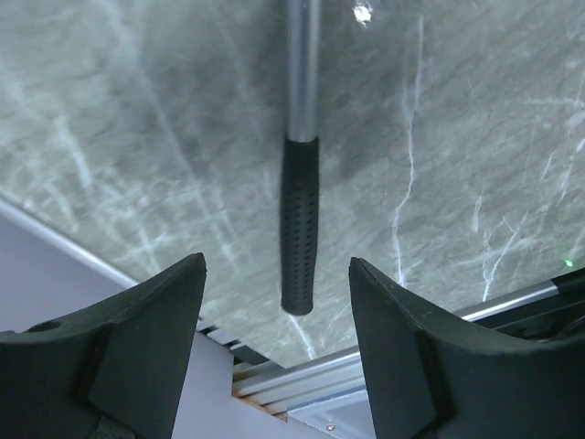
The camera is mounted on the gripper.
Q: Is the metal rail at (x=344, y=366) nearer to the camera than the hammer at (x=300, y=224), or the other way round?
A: the hammer
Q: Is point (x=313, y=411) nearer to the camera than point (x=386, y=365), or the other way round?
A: point (x=386, y=365)
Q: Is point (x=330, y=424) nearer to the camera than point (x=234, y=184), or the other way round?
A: point (x=234, y=184)
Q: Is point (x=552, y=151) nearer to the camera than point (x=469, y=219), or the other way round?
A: point (x=552, y=151)
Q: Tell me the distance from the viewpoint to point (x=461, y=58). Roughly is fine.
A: 5 inches
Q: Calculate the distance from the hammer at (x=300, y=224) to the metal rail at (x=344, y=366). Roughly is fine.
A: 7 inches
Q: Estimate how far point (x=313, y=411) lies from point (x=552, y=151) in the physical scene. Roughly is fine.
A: 13 inches
